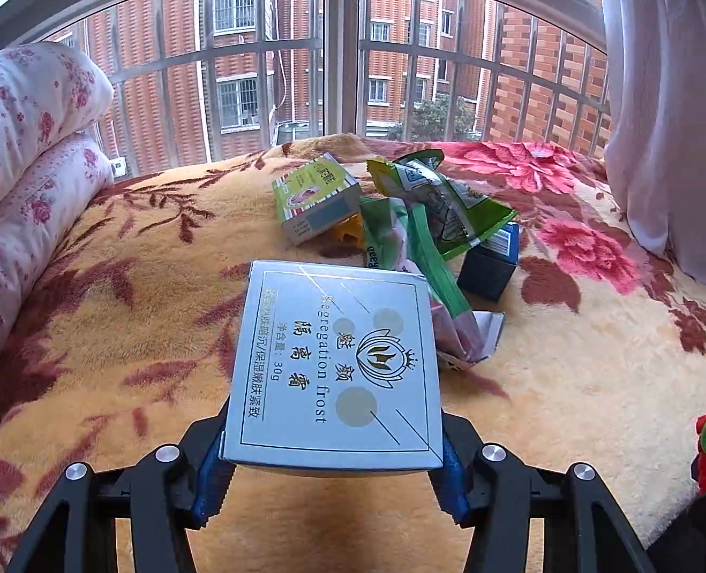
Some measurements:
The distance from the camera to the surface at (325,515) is 13.2 cm.
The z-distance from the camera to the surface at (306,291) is 9.8 cm.
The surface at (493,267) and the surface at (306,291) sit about 23.3 cm from each other.
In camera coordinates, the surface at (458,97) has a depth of 68.6 cm.
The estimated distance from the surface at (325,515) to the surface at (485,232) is 24.6 cm.
